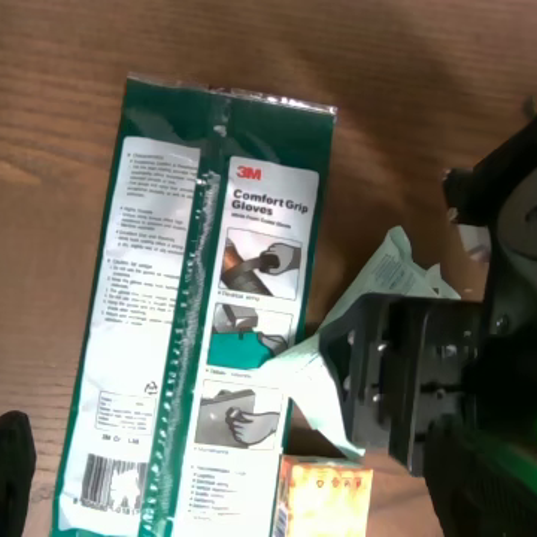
From the tips of the fingers, how far forward along the approach axis is the barcode at pixel (x=114, y=476)? Use meters. A rough figure will do. Leave out the unit.

0.13

how much to move the arm left or right and up or down so it lines up with the barcode at pixel (x=114, y=476)
Use meters. A rough figure will do.

left: 0.06, then down: 0.16

